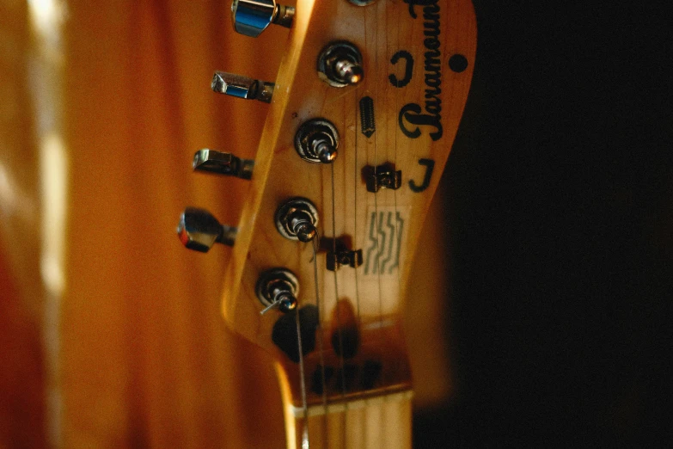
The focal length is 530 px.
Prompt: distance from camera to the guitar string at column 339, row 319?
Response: Its depth is about 18.5 cm.

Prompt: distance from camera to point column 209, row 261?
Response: Its depth is about 23.8 cm.

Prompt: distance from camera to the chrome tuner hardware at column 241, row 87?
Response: Its depth is about 15.6 cm.

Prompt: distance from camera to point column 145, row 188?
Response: Its depth is about 22.6 cm.

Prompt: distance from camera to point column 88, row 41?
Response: Its depth is about 20.9 cm.

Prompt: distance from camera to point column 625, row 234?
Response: Its depth is about 26.0 cm.

